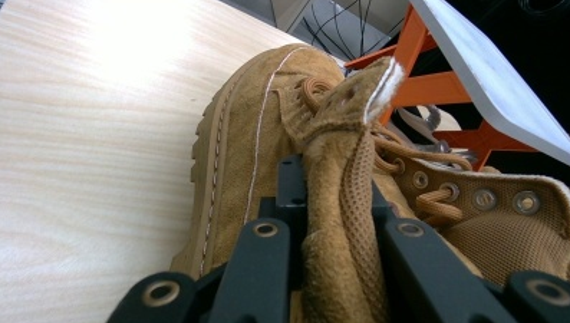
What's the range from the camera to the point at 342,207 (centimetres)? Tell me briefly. Maybe 7.8 centimeters.
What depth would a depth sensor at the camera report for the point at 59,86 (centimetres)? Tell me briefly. Somewhere near 24.1 centimeters.
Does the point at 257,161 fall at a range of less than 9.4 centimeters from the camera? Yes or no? No
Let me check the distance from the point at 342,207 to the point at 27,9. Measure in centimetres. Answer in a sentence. The distance is about 32.5 centimeters.
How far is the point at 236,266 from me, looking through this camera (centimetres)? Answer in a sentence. The camera is 6.1 centimeters from the point at 236,266.
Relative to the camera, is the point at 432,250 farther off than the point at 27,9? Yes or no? No
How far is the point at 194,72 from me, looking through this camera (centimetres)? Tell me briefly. 33.2 centimeters, roughly.
